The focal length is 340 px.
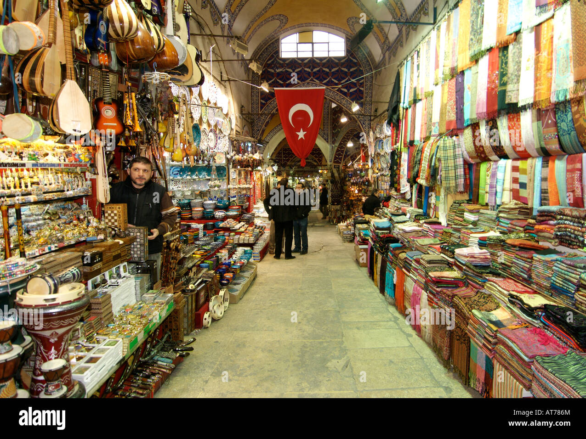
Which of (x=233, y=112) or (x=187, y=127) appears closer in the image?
(x=187, y=127)

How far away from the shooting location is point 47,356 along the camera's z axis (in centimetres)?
149

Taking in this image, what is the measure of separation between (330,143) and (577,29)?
43.2 feet

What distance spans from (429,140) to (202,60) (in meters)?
4.00

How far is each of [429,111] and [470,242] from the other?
2.17m

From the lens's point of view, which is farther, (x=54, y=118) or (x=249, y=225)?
(x=249, y=225)

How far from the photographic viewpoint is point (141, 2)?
2969 millimetres

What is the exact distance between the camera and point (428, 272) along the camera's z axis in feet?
10.1

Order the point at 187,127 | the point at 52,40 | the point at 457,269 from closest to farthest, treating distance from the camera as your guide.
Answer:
the point at 52,40 → the point at 457,269 → the point at 187,127

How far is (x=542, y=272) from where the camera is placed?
2155mm

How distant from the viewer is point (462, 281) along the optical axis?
2.84 meters

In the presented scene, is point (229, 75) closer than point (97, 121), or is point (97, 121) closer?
point (97, 121)

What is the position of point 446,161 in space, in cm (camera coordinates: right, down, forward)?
(171, -65, 382)

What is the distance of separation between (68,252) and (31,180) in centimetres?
49

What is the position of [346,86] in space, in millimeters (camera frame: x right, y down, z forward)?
(1808, -4527, 11601)

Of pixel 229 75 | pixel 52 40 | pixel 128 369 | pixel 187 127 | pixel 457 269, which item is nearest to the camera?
pixel 52 40

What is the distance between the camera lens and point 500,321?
2.10m

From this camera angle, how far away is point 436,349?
2938 millimetres

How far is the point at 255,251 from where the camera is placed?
675 centimetres

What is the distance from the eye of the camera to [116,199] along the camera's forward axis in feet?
9.22

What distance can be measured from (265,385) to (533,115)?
2832 millimetres

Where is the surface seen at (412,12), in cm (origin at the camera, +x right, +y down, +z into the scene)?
(213, -370, 610)

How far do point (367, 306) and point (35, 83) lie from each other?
381 cm
